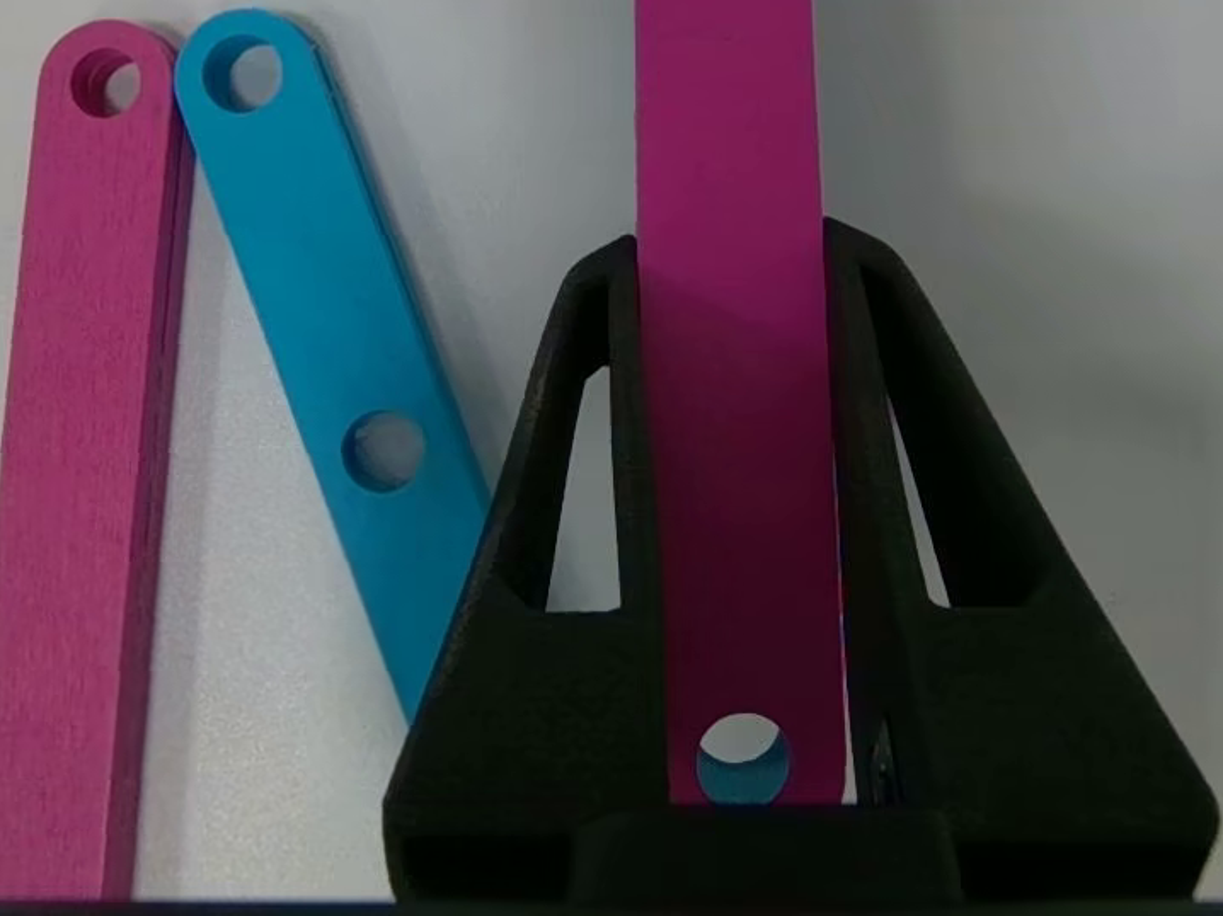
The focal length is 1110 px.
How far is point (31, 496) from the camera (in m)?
0.14
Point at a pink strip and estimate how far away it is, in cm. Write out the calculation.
Location: (729, 254)
Endpoints: (637, 253), (822, 242)
Span in the image = sqrt((822 - 637)^2 + (253 - 242)^2) = 185 px
Actual span: about 2.0 cm
Depth = focal length * actual span / span in the image = 1110 * 2.0 / 185 = 12.0 cm
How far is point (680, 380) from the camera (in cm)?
12.0
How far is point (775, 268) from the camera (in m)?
0.12
